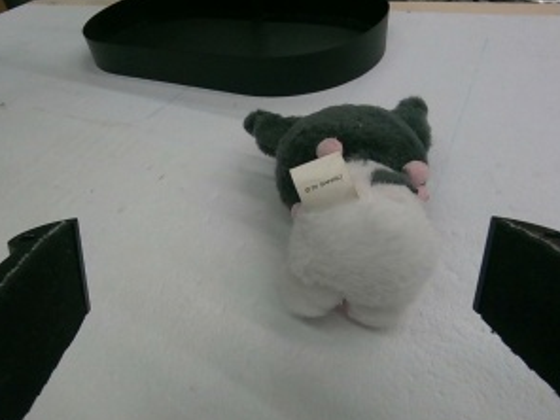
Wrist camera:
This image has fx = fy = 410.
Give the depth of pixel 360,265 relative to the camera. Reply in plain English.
Estimated at 13.1cm.
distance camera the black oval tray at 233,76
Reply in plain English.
Close to 30.2cm.
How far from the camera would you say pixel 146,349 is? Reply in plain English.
About 16.0cm.
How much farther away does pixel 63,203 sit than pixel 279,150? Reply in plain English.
Just about 4.6cm.
